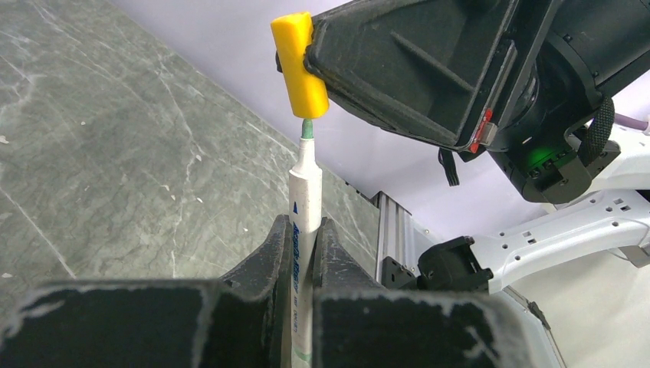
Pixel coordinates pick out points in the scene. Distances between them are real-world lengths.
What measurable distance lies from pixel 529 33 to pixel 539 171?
0.127 m

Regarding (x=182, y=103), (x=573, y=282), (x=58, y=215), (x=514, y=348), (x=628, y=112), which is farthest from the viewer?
(x=573, y=282)

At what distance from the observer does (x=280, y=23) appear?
9.3 cm

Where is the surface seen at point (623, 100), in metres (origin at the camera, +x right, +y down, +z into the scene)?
(0.515, -0.147, 0.563)

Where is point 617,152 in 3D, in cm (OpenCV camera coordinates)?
(22.0, -2.5, 24.6)

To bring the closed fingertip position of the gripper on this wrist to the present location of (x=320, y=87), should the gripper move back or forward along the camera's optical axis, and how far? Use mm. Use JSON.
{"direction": "back", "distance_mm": 46}

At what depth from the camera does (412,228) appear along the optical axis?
71.5cm

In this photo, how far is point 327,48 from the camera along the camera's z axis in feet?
0.313

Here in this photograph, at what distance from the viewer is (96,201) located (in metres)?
0.324

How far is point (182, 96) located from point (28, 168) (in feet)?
0.833

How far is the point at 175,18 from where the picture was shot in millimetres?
617

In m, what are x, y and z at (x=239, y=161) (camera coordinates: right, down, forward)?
(-0.128, -0.037, 0.502)

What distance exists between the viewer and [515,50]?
0.142m

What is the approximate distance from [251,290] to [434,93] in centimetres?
10.8

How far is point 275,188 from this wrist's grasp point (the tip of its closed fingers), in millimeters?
372

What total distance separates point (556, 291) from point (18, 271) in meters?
1.163

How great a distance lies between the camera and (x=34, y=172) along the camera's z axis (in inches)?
12.01

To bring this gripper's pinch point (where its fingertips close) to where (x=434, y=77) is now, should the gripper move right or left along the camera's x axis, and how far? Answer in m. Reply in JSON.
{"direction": "right", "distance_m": 0.050}

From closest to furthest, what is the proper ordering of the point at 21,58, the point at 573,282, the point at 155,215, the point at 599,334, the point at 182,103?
the point at 155,215 < the point at 21,58 < the point at 182,103 < the point at 573,282 < the point at 599,334

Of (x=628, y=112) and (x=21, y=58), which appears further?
(x=628, y=112)

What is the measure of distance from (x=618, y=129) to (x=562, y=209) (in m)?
0.154

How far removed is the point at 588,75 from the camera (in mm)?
191

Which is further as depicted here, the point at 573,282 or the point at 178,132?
the point at 573,282

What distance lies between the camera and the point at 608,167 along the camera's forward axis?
26.7 cm

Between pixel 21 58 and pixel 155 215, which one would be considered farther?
pixel 21 58

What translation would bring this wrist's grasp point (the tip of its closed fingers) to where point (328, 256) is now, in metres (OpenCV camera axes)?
(0.007, 0.003, -0.053)

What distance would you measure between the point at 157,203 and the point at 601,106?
402 millimetres
